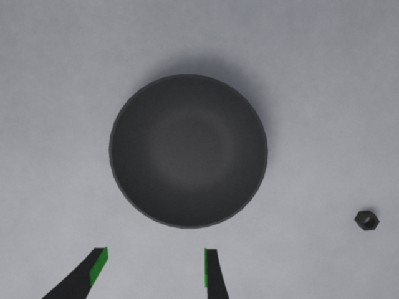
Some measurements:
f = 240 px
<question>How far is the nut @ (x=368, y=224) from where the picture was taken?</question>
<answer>27.1 centimetres</answer>
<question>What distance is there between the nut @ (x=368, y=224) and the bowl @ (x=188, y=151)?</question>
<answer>22.0 centimetres</answer>
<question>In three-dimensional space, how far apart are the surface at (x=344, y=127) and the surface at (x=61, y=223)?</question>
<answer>34.0 centimetres</answer>
